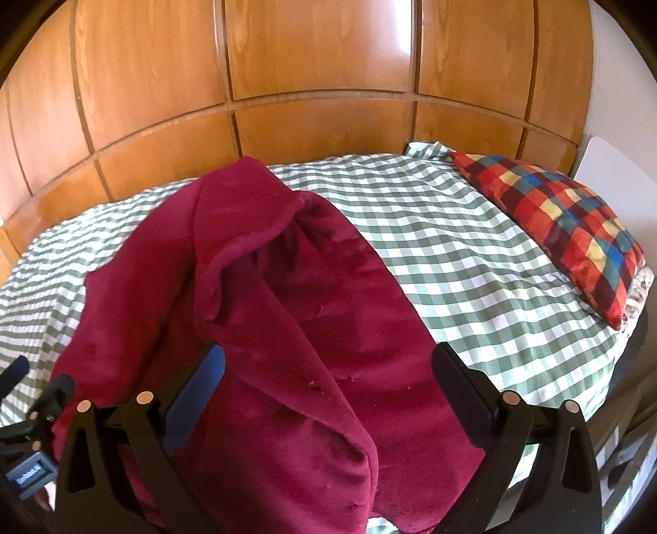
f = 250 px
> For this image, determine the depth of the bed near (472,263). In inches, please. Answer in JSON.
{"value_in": 11}
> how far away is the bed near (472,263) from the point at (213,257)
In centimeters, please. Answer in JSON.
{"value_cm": 28}
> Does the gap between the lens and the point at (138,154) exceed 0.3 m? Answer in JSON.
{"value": true}
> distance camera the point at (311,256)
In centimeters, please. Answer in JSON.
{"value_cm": 24}
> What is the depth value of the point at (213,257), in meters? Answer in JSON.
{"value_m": 0.17}
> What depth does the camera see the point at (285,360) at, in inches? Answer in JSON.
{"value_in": 6}
